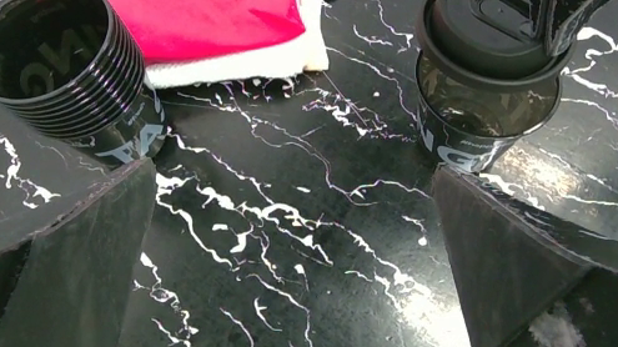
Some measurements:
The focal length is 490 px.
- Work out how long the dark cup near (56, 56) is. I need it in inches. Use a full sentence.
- Measured end to end, the dark cup near (56, 56) is approximately 5.7 inches.
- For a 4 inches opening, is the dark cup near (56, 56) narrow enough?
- Yes.
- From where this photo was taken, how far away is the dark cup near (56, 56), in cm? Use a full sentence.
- The dark cup near (56, 56) has a depth from the camera of 34.4 centimeters.
